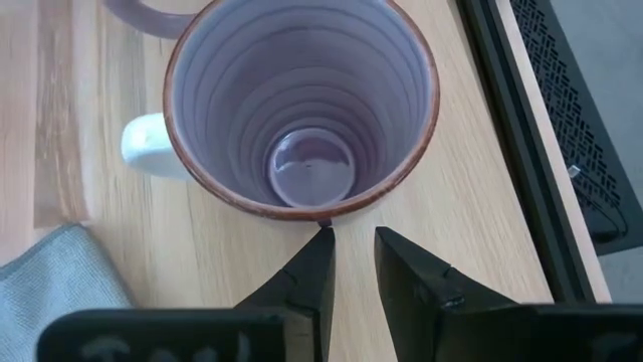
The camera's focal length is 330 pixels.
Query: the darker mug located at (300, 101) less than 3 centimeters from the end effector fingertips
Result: no
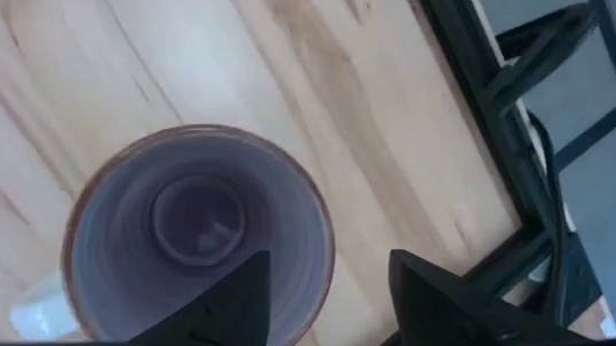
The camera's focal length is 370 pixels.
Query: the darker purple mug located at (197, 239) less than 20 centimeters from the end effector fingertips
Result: yes
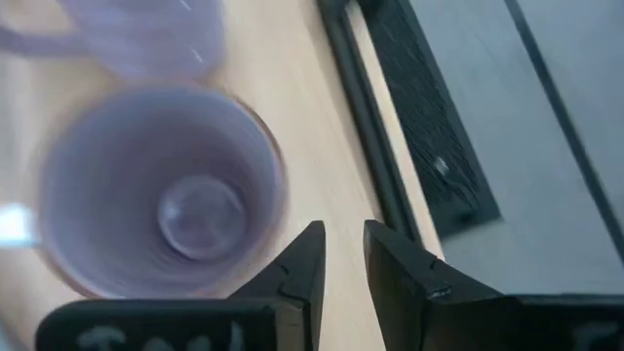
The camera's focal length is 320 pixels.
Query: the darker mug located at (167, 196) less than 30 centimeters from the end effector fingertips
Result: yes
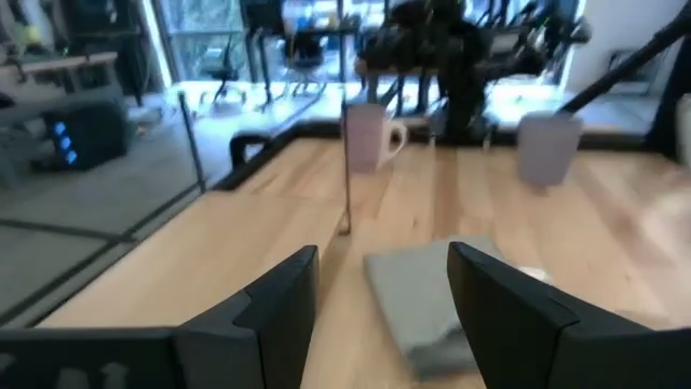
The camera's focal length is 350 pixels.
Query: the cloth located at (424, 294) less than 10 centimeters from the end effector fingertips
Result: no
